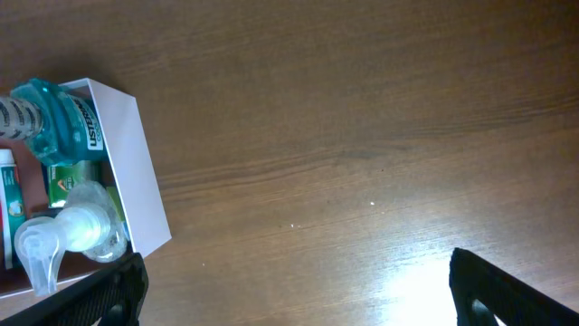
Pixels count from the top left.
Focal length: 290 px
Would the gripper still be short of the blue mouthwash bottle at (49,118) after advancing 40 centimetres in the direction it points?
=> No.
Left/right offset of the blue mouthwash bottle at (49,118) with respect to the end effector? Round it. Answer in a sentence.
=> The TCP must translate sideways to align with the blue mouthwash bottle at (49,118), by 20 centimetres left.
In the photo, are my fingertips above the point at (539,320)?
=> Yes.
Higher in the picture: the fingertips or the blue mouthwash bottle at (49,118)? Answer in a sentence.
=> The blue mouthwash bottle at (49,118) is higher in the picture.
